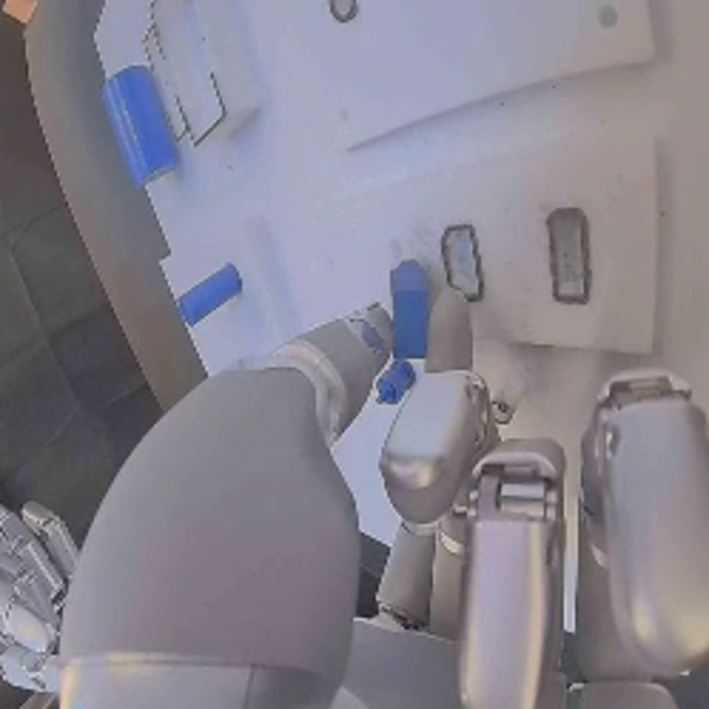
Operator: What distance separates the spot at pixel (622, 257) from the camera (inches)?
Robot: I'd estimate 3.6 inches.
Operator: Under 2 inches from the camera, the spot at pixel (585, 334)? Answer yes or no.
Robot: no
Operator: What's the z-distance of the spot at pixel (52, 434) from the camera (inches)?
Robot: About 34.0 inches.
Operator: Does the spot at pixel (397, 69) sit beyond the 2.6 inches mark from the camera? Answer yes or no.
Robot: yes
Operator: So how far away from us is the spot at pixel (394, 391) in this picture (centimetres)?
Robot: Approximately 17.8 centimetres.
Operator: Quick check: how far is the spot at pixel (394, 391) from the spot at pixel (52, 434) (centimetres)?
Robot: Around 109.9 centimetres.
